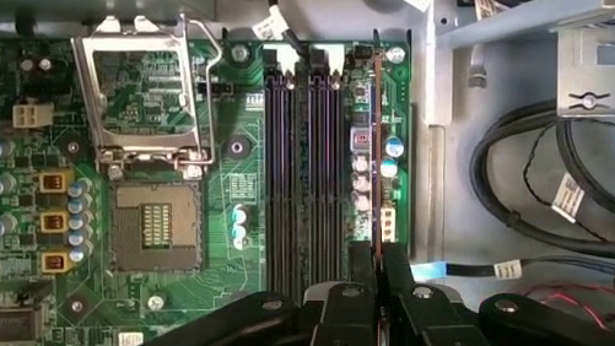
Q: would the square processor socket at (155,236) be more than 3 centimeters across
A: yes
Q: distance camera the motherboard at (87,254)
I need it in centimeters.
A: 22.4 centimeters
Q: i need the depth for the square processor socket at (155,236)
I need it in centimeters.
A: 22.5 centimeters
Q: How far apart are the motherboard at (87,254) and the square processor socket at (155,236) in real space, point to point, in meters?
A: 0.032 meters
